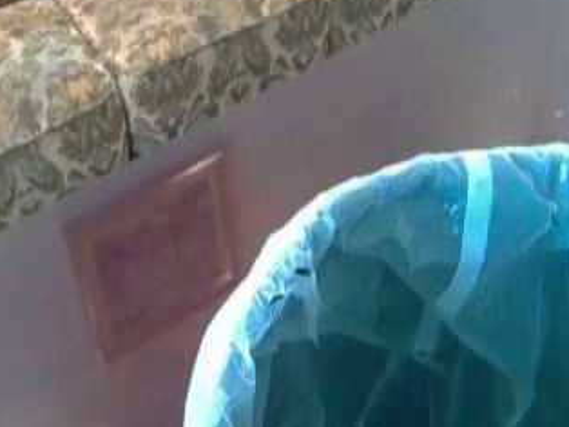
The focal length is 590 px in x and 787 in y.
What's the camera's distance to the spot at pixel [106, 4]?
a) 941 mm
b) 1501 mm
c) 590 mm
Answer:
b)
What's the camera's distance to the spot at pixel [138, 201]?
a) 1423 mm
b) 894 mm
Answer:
b)
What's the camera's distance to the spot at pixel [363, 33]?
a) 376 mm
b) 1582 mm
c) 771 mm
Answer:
b)
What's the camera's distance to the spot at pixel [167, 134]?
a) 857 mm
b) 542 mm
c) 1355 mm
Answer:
c)
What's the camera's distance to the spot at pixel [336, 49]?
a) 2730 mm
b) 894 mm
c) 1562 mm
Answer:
c)
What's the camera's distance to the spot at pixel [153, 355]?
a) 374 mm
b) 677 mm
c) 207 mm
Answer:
b)
